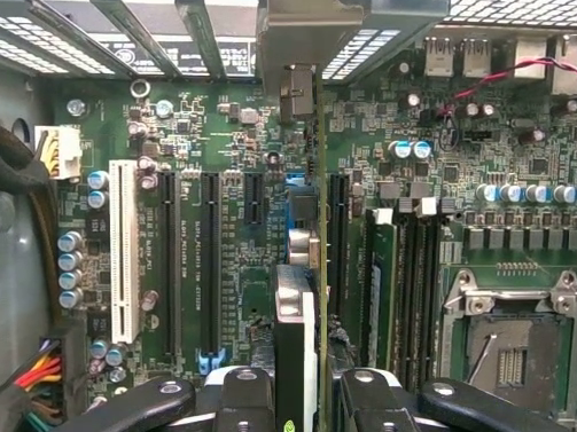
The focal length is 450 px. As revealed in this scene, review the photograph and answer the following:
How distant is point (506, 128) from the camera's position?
0.228 m

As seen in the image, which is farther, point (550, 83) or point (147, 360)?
point (147, 360)

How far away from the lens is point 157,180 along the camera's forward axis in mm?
211

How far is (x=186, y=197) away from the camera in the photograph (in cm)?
21.9

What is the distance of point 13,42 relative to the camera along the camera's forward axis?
141mm

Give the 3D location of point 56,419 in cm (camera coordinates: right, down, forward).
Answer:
(-10.3, 9.1, 19.8)

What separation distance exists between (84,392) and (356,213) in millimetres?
159

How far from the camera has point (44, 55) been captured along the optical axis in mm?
161

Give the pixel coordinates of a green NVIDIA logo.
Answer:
[289, 430]

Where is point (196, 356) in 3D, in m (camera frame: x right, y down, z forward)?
(-0.047, 0.071, 0.229)

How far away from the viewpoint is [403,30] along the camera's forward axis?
0.125m

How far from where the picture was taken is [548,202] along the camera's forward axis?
0.233 meters

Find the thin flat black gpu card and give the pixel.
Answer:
(294, 316)

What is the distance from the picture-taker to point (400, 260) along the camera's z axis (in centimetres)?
23.0

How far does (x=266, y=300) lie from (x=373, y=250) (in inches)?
2.32

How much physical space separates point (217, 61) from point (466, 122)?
12.6 centimetres

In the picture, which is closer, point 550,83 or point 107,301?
point 550,83

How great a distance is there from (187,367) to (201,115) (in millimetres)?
127

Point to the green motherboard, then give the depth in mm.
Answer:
(241, 151), 219 mm

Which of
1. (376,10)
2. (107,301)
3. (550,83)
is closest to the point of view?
(376,10)
